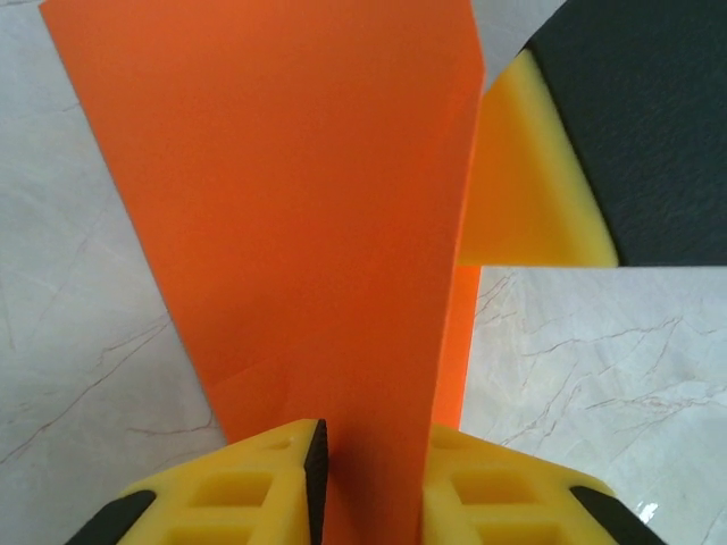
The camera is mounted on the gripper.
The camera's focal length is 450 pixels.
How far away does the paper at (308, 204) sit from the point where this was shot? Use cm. About 12.3 centimetres.
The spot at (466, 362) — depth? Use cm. About 13.7 centimetres.
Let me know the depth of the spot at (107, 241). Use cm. About 9.9 centimetres.
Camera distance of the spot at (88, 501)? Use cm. About 8.6 centimetres.
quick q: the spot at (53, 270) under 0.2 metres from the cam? Yes.
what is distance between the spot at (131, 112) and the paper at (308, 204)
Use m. About 0.049 metres.
